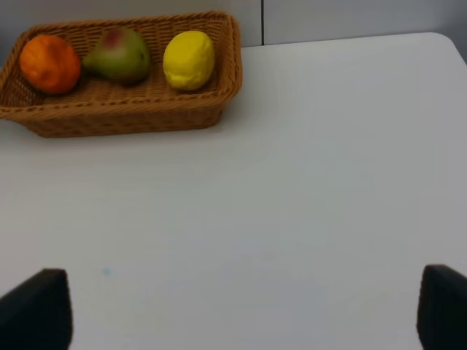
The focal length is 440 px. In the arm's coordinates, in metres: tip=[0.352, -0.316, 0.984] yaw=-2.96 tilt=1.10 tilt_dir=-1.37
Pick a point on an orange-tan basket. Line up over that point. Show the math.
Orange-tan basket: pixel (123, 116)
Going straight down, the gripper lands: below the picture
Offset right in the picture ≈ -0.138 m
Offset up in the picture ≈ 0.336 m
Picture right, in the arm's axes = (cos(yaw), sin(yaw)) = (cos(-2.96), sin(-2.96)) = (-0.984, -0.181)
Picture up, in the arm's axes = (-sin(yaw), cos(yaw)) = (0.181, -0.984)
Move = offset right × picture right + offset up × picture up = -0.138 × (-0.984, -0.181) + 0.336 × (0.181, -0.984) = (0.197, -0.306) m
Goal = tip + move = (0.352, -0.316) + (0.197, -0.306) = (0.549, -0.622) m
Length of the move = √(0.197² + (-0.306)²) = 0.364 m
Lined up to begin with (within 0.02 m)? 0.364 ≥ 0.02, so no
